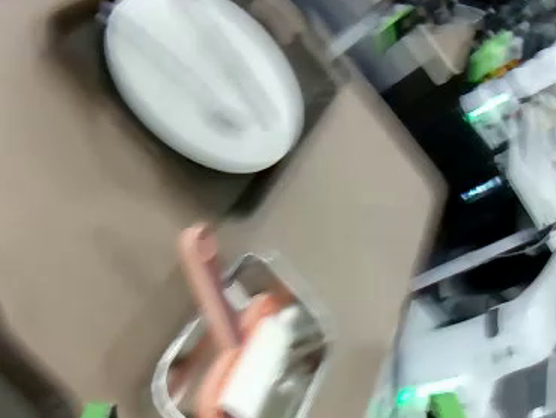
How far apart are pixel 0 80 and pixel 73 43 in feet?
0.334

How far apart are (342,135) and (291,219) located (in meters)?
0.222

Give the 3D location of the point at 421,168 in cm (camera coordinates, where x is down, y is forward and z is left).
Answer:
(-7.3, 93.5, -24.9)

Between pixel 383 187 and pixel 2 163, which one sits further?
pixel 383 187

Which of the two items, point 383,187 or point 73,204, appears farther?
point 383,187

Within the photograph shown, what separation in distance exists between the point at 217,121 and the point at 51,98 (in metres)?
0.200

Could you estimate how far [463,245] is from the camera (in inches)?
101.93

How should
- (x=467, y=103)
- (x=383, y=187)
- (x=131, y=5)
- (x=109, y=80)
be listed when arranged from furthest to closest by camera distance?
1. (x=467, y=103)
2. (x=383, y=187)
3. (x=131, y=5)
4. (x=109, y=80)

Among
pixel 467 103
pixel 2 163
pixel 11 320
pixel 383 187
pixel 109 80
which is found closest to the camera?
pixel 11 320

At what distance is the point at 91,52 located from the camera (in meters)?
0.529

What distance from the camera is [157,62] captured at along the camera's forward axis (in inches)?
23.12

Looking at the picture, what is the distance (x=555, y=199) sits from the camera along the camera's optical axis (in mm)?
1951

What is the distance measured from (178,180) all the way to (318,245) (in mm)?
195

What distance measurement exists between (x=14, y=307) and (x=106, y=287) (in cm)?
8.3

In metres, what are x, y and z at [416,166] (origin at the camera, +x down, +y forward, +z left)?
(-0.075, 0.926, -0.239)

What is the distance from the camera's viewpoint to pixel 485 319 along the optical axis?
83.5 centimetres

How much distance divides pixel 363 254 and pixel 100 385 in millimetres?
407

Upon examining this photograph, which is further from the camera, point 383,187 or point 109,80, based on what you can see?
point 383,187

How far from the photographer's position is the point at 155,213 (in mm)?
496

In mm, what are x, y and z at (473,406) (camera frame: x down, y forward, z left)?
(334, 862, -341)

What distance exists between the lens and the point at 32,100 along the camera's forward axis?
0.454 m

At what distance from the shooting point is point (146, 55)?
58.1cm

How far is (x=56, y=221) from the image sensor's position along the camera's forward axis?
421 millimetres
